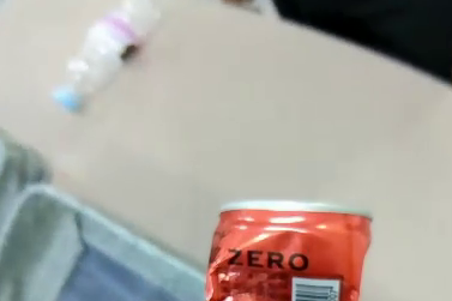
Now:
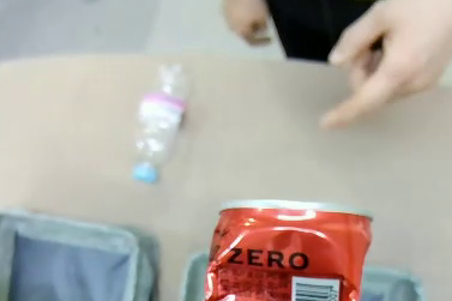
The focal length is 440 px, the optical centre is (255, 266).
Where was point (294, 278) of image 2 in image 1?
moved
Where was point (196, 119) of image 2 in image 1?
[150, 57]
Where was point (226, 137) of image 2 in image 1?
[166, 84]
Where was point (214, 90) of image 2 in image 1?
[181, 32]
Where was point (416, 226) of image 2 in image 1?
hidden
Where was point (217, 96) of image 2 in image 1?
[181, 39]
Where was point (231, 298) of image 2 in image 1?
moved
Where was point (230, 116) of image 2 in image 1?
[182, 63]
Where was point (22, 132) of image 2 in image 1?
[9, 38]
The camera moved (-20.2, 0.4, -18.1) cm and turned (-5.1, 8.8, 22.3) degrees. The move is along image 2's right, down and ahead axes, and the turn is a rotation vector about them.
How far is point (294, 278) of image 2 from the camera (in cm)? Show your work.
Same point in image 1: it moved, so can't triangulate
Estimated depth ≈ 11.2 cm
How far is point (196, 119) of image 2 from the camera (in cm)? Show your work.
Same point in image 1: (150, 57)
Lens distortion: too large to triangulate
Estimated depth ≈ 60.1 cm
